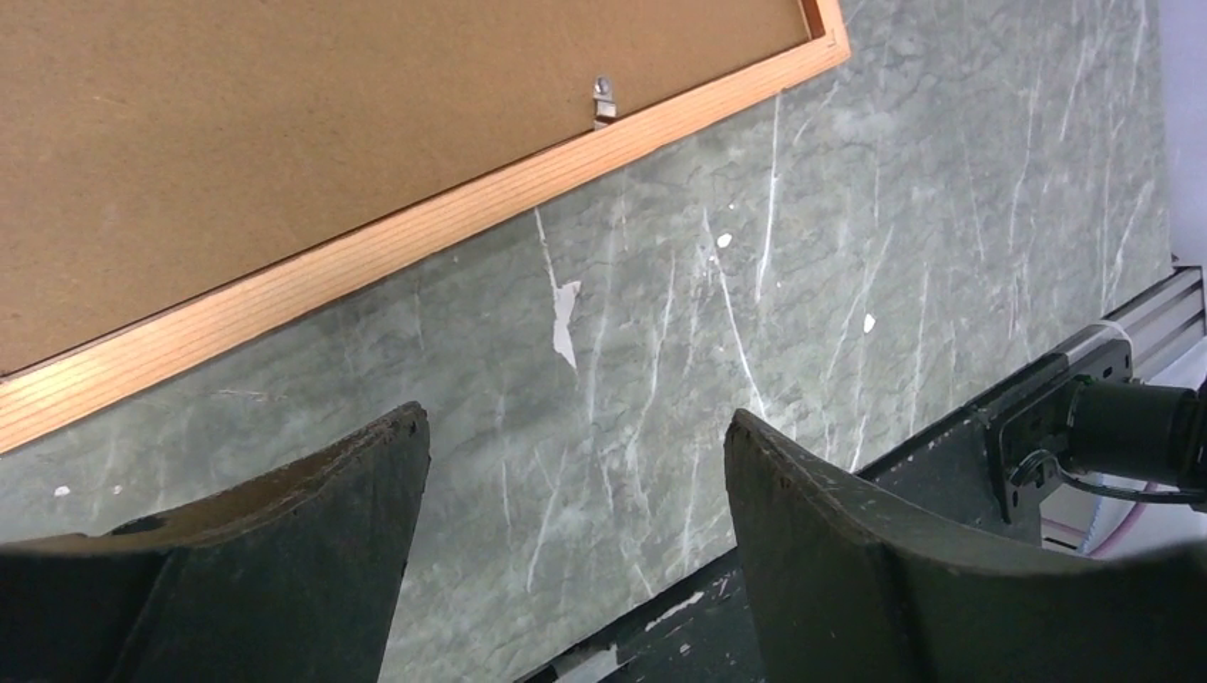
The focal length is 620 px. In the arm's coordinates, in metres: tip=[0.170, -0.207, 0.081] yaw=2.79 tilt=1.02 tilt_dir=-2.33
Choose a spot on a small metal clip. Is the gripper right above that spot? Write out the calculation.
Small metal clip: pixel (605, 106)
Going straight down, the gripper lands at: (471, 397)
Offset right in the picture: about 0.040 m
Offset up in the picture: about 0.103 m
Picture right, in the arm's axes = (cos(yaw), sin(yaw)) = (cos(2.79), sin(2.79)) = (-0.939, 0.344)
Picture up, in the arm's axes = (-sin(yaw), cos(yaw)) = (-0.344, -0.939)
Move = offset right * picture right + offset up * picture up = 0.040 * (-0.939, 0.344) + 0.103 * (-0.344, -0.939) = (-0.073, -0.083) m
Target = tip + move = (0.170, -0.207) + (-0.073, -0.083) = (0.097, -0.290) m
Length of the move = sqrt((-0.073)^2 + (-0.083)^2) = 0.111 m
Lined up (within 0.02 m)? 0.111 >= 0.02, so no
